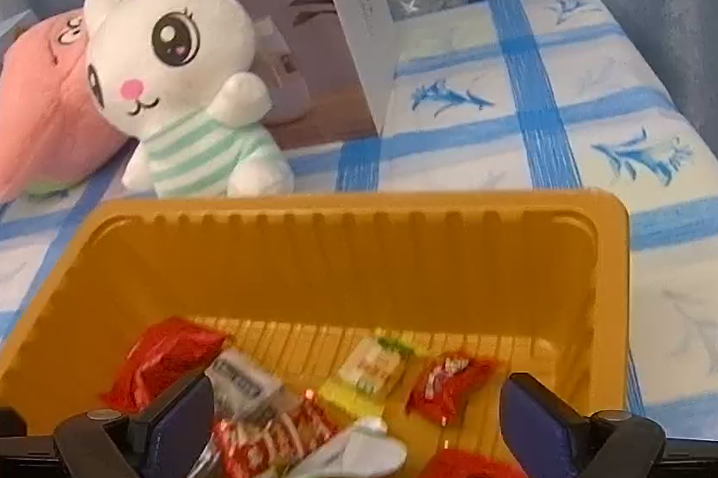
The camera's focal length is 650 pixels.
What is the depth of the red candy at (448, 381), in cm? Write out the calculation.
Real span ≈ 3.1 cm
Opposite edges: (422, 415), (470, 355)
Span in the image = √((470 − 422)² + (415 − 355)²) = 77 px
Distance = focal length × real span / span in the image = 650 × 3.1 / 77 = 26.2 cm
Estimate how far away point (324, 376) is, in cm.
29.5
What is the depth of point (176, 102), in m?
0.341
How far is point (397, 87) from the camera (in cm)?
48.0
